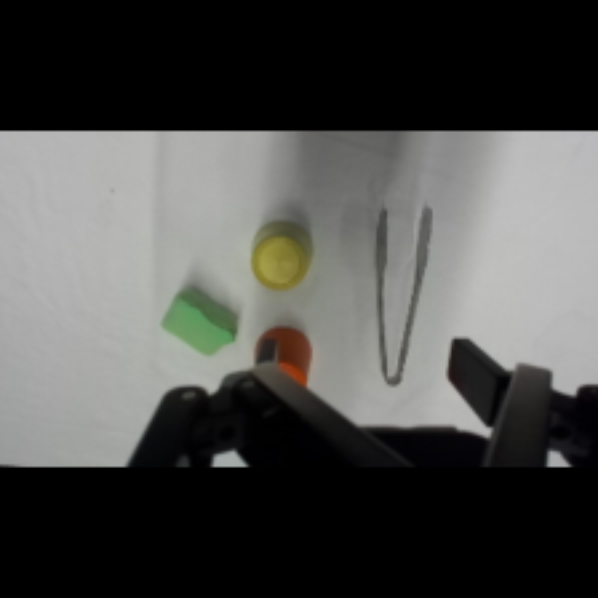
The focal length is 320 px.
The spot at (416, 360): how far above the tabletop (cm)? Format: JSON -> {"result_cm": 0.0}
